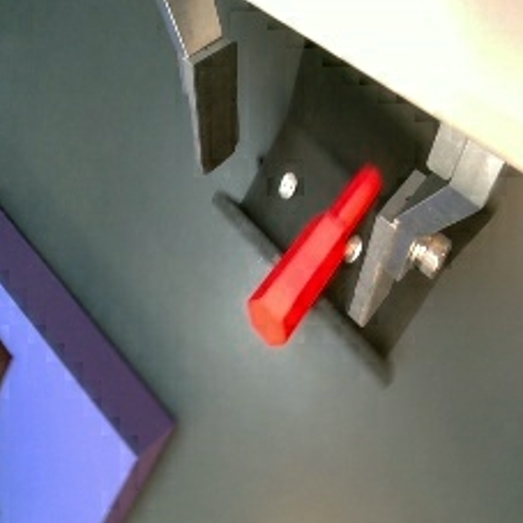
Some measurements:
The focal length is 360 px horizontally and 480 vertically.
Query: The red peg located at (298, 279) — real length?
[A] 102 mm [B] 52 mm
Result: A
